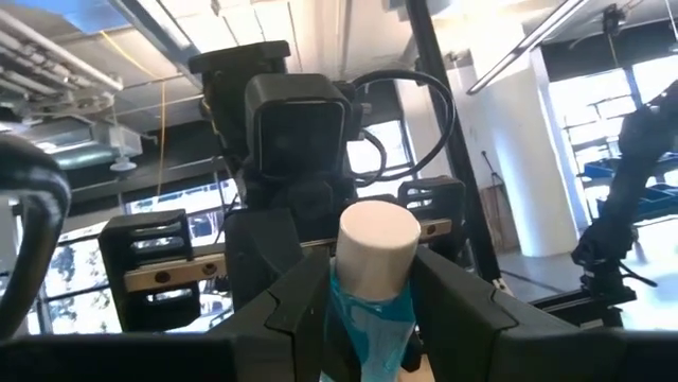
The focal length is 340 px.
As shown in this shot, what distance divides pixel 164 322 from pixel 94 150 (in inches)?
195.73

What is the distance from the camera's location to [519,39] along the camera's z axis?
12.911ft

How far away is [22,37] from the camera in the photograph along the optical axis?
276.8cm

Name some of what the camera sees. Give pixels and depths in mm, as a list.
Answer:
- cap (377, 250): 87 mm

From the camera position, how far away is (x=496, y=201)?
4.691 meters

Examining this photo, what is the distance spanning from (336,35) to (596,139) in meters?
3.579

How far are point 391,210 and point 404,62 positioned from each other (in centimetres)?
448.9

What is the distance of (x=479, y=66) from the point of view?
410.3 centimetres

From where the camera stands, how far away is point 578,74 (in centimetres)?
445.1

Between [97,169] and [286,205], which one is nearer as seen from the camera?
[286,205]

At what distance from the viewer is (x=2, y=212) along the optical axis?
4.004 meters

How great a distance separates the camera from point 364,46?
12.504 feet

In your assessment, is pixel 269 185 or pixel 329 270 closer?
pixel 329 270

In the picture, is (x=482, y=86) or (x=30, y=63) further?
(x=482, y=86)

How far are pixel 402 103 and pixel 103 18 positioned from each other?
3362 millimetres

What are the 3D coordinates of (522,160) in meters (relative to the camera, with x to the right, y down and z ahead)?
(2.153, -0.397, 4.045)

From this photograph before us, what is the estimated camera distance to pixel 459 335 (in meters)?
0.072

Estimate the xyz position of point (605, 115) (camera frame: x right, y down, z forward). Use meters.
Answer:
(3.443, -1.030, 4.419)
